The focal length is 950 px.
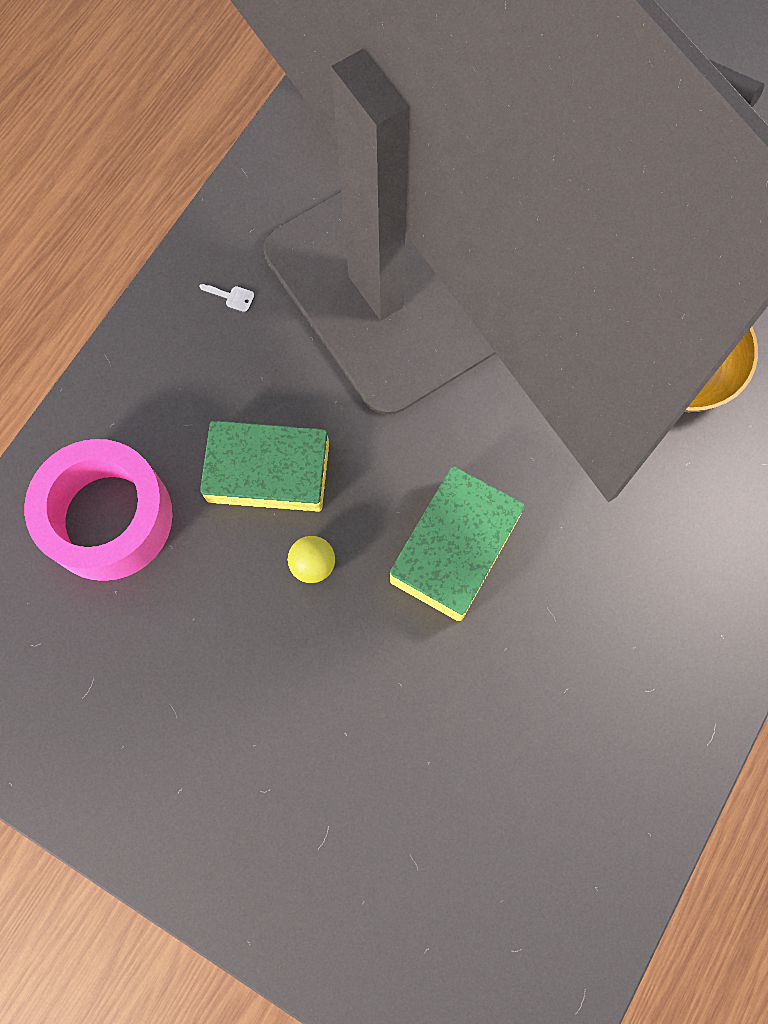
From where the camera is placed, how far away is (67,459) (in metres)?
0.796

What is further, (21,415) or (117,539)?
(21,415)

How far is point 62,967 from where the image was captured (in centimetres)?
157.2

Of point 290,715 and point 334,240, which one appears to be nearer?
point 290,715

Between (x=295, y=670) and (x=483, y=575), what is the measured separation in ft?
0.579

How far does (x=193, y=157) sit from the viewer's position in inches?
78.73

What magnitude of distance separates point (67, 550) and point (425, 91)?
1.473 ft

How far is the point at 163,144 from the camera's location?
2.009 metres

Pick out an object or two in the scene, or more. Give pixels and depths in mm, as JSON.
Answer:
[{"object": "ball", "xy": [311, 559], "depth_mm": 780}]

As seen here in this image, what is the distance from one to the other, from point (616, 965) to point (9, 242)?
5.866 feet

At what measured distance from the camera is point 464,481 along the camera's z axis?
2.619 ft

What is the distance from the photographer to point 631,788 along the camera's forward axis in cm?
76.6

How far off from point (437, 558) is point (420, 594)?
3.4cm

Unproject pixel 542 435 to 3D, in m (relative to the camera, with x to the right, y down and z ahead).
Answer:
(0.142, -0.069, 0.850)

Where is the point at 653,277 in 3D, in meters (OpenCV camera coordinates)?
(0.135, -0.117, 0.473)

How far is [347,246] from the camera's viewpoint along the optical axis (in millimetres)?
830

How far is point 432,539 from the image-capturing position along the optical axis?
0.785 metres

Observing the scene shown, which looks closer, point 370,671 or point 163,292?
point 370,671
